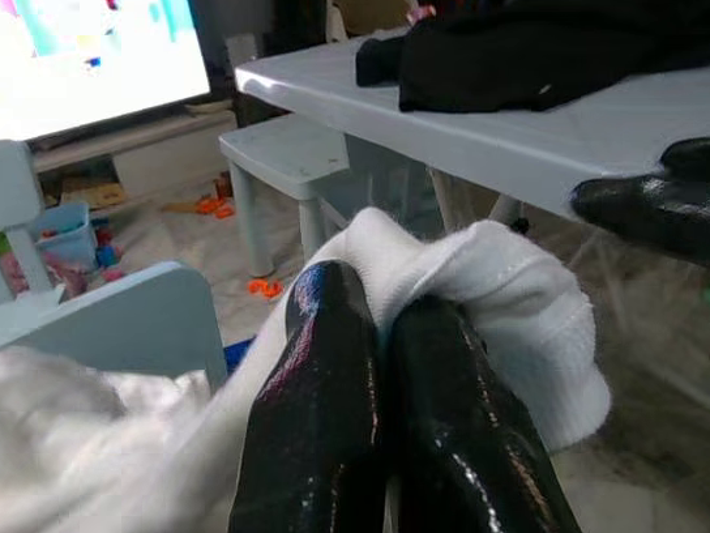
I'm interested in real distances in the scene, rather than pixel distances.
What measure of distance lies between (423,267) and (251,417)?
3.2 cm

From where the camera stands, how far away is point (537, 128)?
449 millimetres

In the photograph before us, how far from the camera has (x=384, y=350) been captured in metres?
0.073

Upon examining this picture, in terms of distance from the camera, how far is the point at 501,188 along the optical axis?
479mm

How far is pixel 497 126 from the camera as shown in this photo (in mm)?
473

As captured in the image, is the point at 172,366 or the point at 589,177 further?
the point at 172,366

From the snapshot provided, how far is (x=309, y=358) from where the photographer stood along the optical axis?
66mm

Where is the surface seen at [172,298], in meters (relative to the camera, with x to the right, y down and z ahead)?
(-0.184, 0.033, 0.529)

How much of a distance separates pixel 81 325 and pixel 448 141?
0.387m

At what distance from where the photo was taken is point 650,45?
20.44 inches

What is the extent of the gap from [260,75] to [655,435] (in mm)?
1013

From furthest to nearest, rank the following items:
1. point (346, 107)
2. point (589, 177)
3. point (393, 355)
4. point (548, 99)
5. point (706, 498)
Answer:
point (706, 498) → point (346, 107) → point (548, 99) → point (589, 177) → point (393, 355)

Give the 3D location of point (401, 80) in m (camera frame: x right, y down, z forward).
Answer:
(0.051, -0.205, 0.585)

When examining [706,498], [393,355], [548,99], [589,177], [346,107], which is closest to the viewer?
[393,355]

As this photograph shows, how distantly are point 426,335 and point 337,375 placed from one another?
14 mm

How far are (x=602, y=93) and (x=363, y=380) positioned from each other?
0.522 meters

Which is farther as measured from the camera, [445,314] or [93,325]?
[93,325]

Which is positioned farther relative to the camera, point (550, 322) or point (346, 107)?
point (346, 107)

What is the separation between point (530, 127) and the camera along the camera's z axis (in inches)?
17.91

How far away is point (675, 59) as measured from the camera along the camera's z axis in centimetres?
54.0

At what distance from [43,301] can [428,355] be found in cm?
132.7

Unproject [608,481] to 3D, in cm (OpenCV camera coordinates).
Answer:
(46.5, 39.4, 98.0)

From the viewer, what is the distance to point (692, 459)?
1.006 metres
